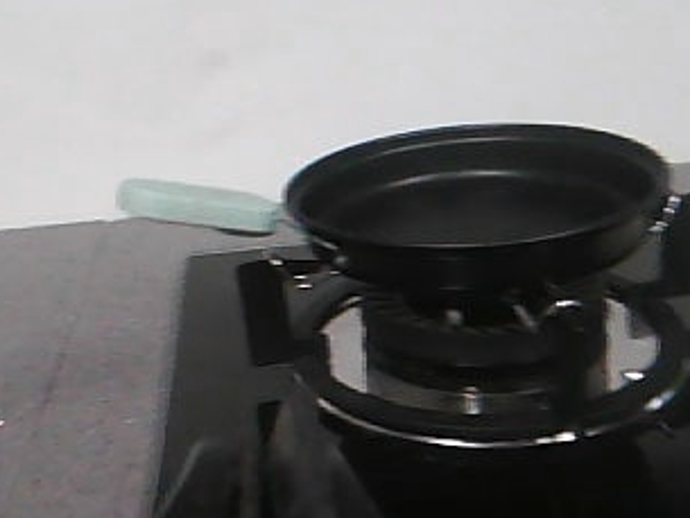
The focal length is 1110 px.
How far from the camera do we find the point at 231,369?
528 mm

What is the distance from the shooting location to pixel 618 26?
746 millimetres

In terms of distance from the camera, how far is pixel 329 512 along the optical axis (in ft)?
0.338

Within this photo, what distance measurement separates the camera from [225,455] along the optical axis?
12.3 cm

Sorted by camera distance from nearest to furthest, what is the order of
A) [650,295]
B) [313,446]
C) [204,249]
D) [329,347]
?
[313,446]
[329,347]
[650,295]
[204,249]

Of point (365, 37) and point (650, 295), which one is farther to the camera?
point (365, 37)

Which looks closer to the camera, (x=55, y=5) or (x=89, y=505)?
(x=89, y=505)

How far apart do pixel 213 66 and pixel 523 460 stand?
39.7 centimetres

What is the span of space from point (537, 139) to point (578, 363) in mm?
130

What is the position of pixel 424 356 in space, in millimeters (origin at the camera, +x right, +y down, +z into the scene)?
(33, 41, 469)

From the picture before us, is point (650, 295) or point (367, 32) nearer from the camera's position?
point (650, 295)

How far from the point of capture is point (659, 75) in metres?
0.762

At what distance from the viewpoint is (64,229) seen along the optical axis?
0.753 meters

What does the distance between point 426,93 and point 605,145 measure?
0.796 ft

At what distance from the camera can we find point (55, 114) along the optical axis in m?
0.734

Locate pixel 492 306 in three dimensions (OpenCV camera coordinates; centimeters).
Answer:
(6.0, 1.9, 45.9)

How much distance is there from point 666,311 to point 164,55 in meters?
0.370

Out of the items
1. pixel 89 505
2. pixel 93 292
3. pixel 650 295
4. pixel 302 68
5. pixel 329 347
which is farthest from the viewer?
pixel 302 68

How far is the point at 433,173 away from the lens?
1.825ft

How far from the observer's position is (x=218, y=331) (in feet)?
1.874

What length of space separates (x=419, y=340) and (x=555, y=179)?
123 millimetres

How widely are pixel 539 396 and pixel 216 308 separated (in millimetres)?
209

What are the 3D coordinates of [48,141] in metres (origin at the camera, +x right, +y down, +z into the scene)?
(-0.201, -0.080, 0.741)
